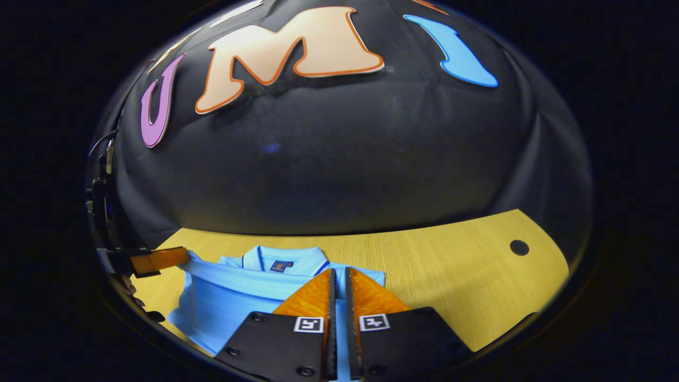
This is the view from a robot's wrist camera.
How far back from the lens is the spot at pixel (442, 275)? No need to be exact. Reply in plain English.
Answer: About 20 centimetres from the camera.
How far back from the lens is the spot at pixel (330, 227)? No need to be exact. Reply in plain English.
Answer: About 33 centimetres from the camera.
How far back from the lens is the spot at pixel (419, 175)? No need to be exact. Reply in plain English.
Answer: About 28 centimetres from the camera.
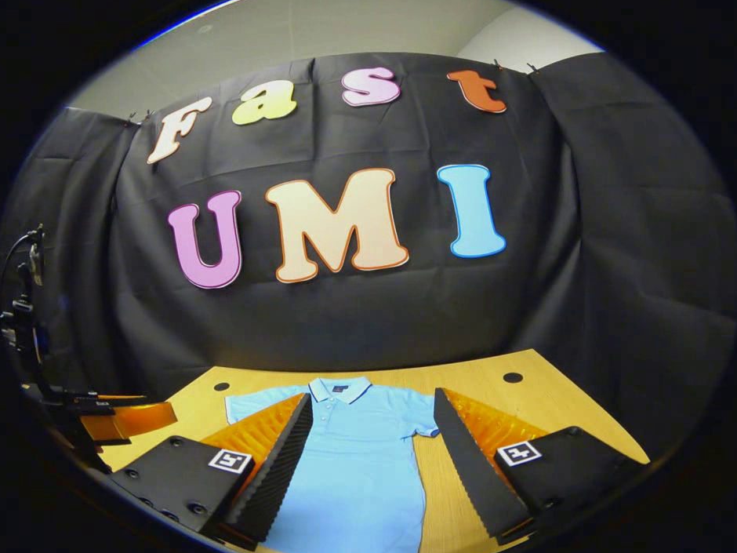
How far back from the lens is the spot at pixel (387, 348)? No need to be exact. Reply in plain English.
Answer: About 69 centimetres from the camera.
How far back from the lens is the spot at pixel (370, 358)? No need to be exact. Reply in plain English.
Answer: About 70 centimetres from the camera.
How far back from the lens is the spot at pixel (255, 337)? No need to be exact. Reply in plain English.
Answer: About 70 centimetres from the camera.
